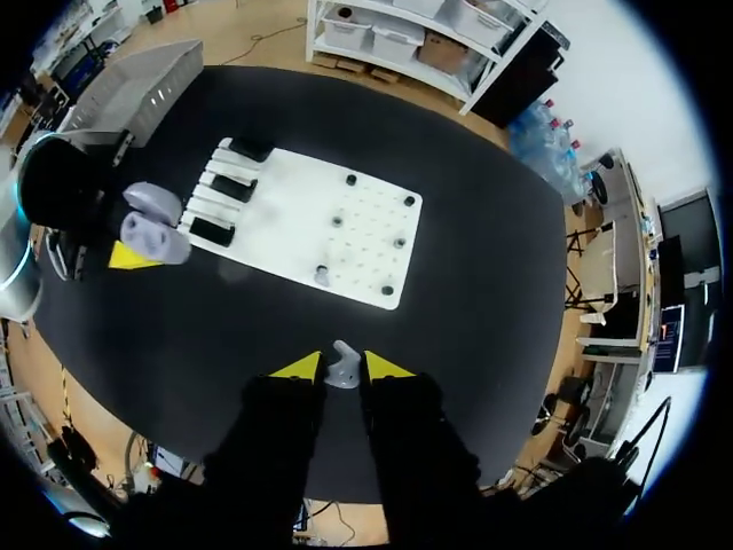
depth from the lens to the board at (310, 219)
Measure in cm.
It's about 28.3 centimetres away.
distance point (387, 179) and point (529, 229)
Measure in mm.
The distance is about 283 millimetres.
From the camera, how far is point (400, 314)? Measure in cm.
Roughly 29.1 centimetres.
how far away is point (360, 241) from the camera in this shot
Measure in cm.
Roughly 28.9 centimetres.
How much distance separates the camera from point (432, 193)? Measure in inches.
It's about 12.6 inches away.
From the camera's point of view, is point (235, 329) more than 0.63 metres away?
No
